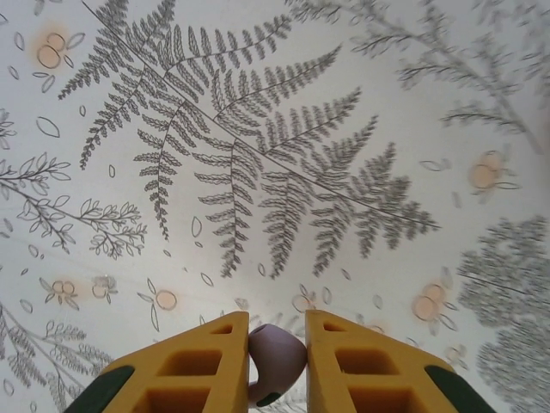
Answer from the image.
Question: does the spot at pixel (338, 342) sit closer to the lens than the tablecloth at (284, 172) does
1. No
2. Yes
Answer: 2

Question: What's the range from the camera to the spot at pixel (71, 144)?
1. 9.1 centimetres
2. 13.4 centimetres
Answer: 2

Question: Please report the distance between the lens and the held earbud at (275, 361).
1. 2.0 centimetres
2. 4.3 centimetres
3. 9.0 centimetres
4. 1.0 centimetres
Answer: 3

